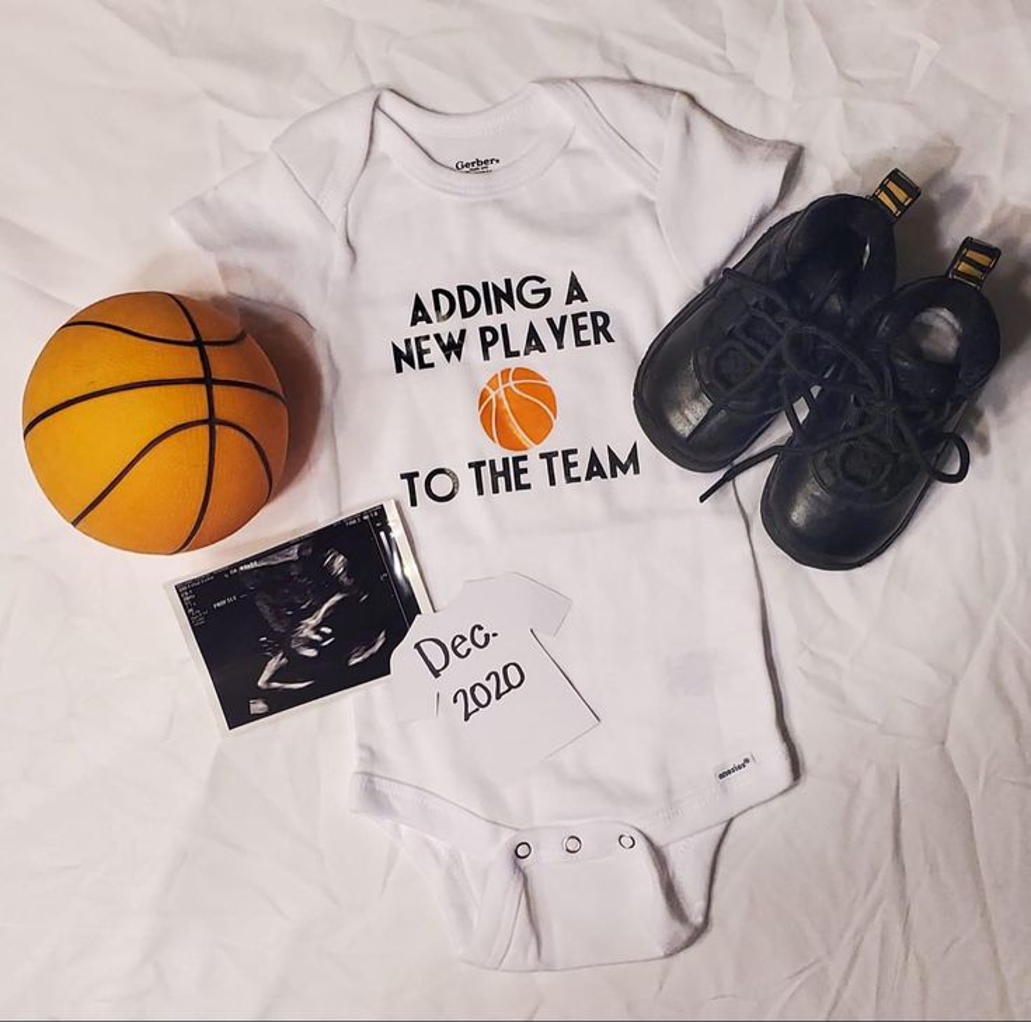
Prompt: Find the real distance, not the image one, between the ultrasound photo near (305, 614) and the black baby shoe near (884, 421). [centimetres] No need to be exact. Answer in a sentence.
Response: I'd say 25 cm.

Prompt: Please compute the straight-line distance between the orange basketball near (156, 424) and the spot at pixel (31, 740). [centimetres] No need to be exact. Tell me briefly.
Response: Around 18 cm, point to point.

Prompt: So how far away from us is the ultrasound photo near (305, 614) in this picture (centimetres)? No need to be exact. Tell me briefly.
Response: 60 cm or so.

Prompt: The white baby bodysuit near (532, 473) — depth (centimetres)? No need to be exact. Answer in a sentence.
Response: It's 60 cm away.

